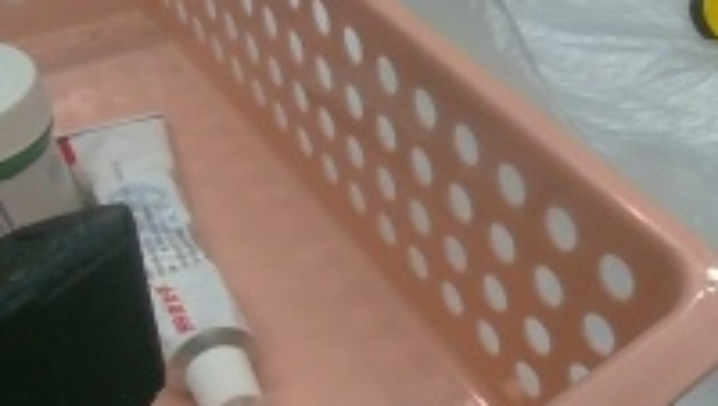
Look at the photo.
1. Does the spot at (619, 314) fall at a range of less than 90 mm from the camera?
no
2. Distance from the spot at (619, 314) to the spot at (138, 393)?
around 8.6 cm
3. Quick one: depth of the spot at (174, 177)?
around 24.7 cm
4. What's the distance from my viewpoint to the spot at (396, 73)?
around 17.8 cm
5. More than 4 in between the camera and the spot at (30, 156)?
yes
